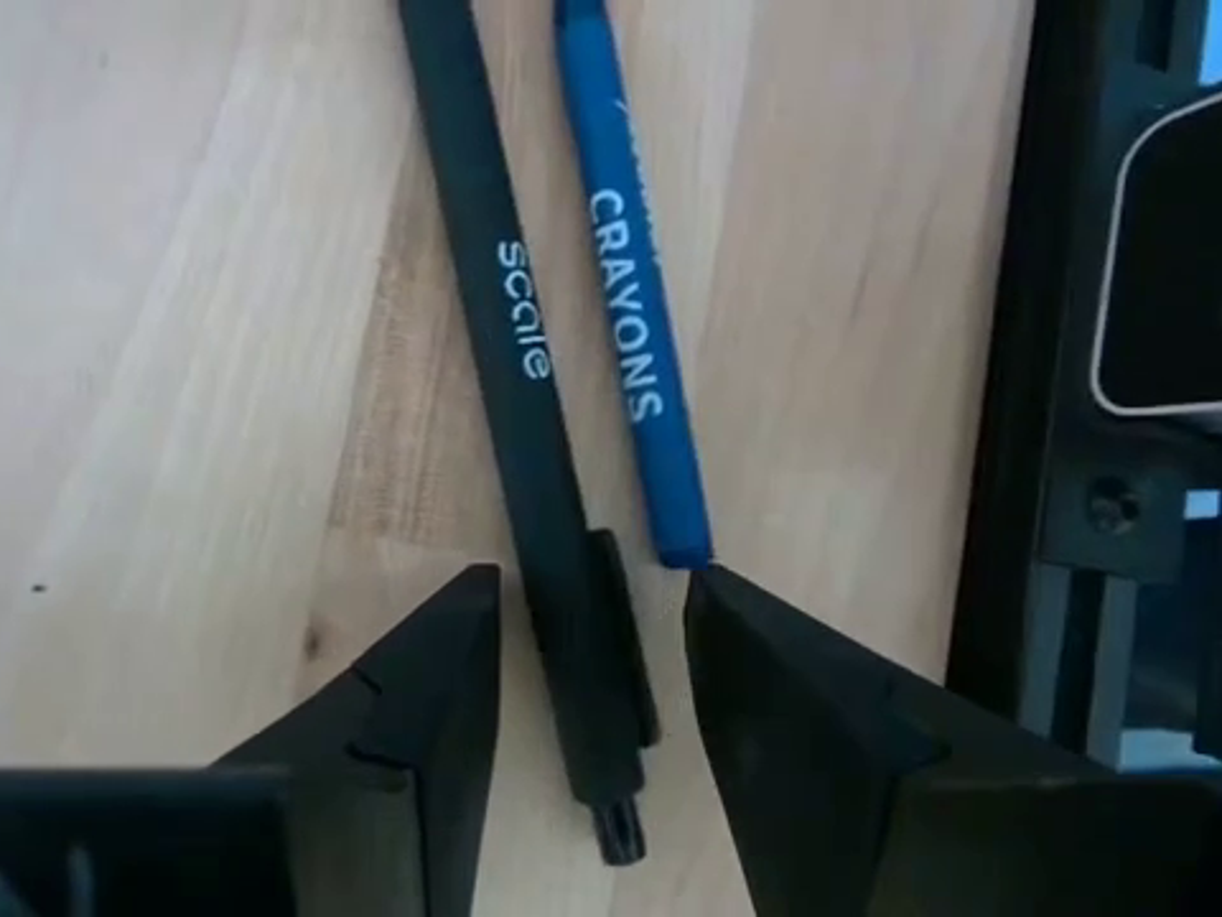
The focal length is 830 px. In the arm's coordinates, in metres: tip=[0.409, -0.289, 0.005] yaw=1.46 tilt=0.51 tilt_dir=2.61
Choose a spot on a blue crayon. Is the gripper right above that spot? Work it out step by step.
Blue crayon: pixel (630, 304)
Going straight down, the gripper lands at: (587, 609)
Offset right in the image ≈ 0.006 m
Offset up in the image ≈ 0.040 m
Image right, in the arm's axes = (cos(yaw), sin(yaw)) = (cos(1.46), sin(1.46)) = (0.111, 0.994)
Image up, in the arm's axes = (-sin(yaw), cos(yaw)) = (-0.994, 0.111)
Move = offset right · image right + offset up · image up = 0.006 · (0.111, 0.994) + 0.040 · (-0.994, 0.111) = (-0.039, 0.010) m
Goal = tip + move = (0.409, -0.289) + (-0.039, 0.010) = (0.370, -0.279) m
Distance to move = √((-0.039)² + 0.010²) = 0.040 m
Lined up (within 0.02 m)? 0.040 ≥ 0.02, so no
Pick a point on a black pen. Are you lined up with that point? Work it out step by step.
Black pen: pixel (530, 406)
Going straight down, the gripper lands at: (587, 609)
Offset right in the image ≈ -0.009 m
Offset up in the image ≈ 0.026 m
Image right, in the arm's axes = (cos(yaw), sin(yaw)) = (cos(1.46), sin(1.46)) = (0.111, 0.994)
Image up, in the arm's axes = (-sin(yaw), cos(yaw)) = (-0.994, 0.111)
Move = offset right · image right + offset up · image up = -0.009 · (0.111, 0.994) + 0.026 · (-0.994, 0.111) = (-0.027, -0.006) m
Goal = tip + move = (0.409, -0.289) + (-0.027, -0.006) = (0.382, -0.295) m
Distance to move = √((-0.027)² + (-0.006)²) = 0.028 m
Lined up (within 0.02 m)? 0.028 ≥ 0.02, so no
